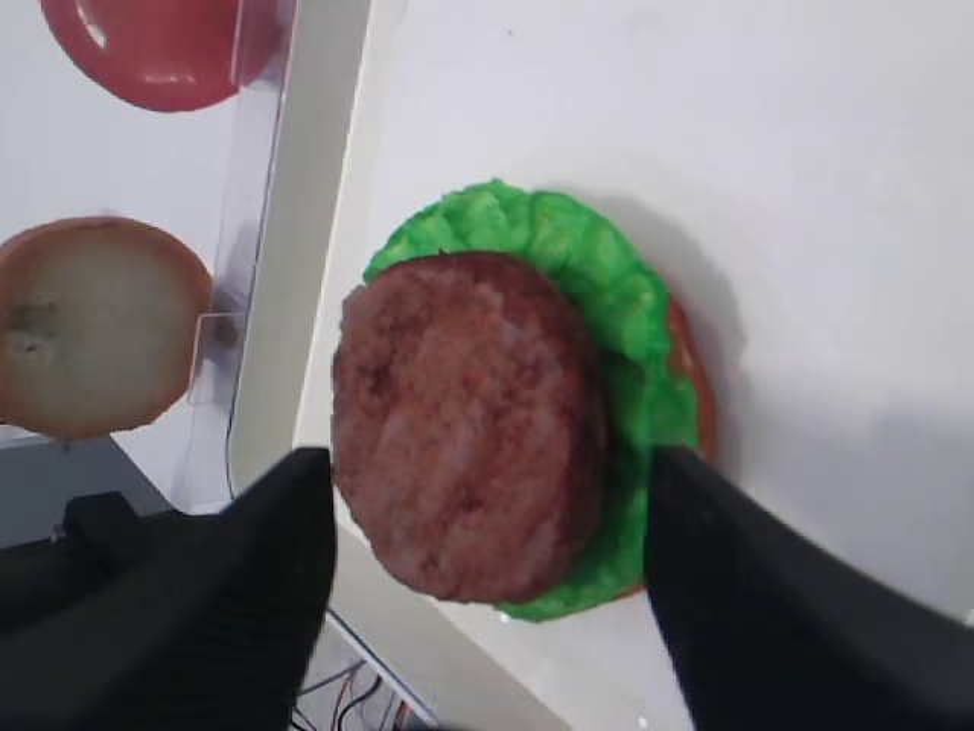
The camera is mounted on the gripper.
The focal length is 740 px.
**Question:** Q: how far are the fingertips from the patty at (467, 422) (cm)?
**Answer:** 4.0

